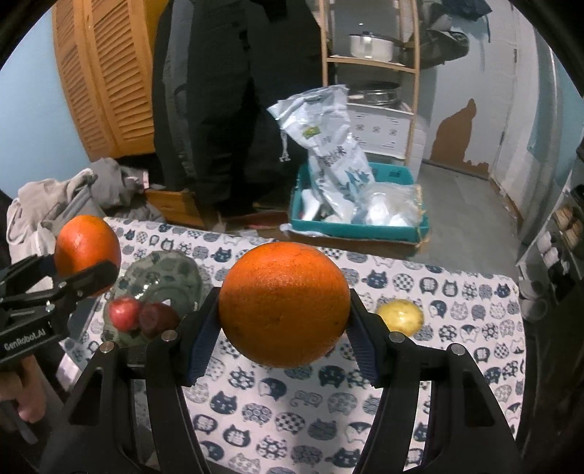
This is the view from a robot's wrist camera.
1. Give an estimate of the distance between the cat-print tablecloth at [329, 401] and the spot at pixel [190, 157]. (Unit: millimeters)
678 mm
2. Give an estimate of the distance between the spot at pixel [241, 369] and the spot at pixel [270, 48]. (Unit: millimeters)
692 mm
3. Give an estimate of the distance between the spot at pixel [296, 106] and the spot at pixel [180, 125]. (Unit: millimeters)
333 mm
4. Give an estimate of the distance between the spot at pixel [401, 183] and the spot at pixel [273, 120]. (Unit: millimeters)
440 mm
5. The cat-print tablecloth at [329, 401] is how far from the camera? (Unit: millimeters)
257 mm
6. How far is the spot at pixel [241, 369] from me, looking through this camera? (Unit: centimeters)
29 cm
